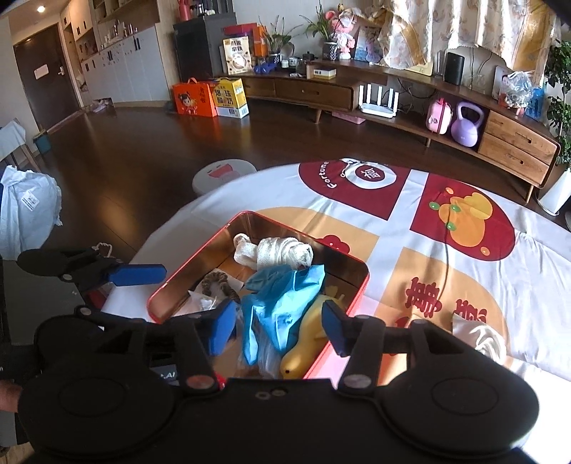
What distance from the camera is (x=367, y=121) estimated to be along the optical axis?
5.870 ft

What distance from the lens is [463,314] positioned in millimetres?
285

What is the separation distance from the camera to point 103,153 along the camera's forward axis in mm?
1964

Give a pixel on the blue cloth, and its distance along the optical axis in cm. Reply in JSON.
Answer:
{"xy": [281, 303], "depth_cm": 25.0}

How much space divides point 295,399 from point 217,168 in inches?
45.78

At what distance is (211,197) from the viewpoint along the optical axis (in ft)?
1.57

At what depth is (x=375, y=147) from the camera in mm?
1535

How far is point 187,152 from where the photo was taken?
5.571 feet

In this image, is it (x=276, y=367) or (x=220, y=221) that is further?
(x=220, y=221)

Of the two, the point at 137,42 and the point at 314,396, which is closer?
the point at 314,396

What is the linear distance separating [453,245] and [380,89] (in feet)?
5.04

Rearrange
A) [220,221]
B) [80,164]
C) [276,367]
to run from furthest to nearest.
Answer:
[80,164] > [220,221] > [276,367]

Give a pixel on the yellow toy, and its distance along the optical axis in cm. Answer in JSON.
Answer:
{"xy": [307, 346], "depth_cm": 23.5}

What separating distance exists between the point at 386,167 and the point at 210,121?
1.90m

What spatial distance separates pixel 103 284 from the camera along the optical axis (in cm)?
16.2

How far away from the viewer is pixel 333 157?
4.813 feet

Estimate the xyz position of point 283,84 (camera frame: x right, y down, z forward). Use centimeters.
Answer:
(2.1, -113.5, 165.2)

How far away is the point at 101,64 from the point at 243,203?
4.09m

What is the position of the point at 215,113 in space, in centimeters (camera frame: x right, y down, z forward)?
(-54.7, -109.9, 201.0)
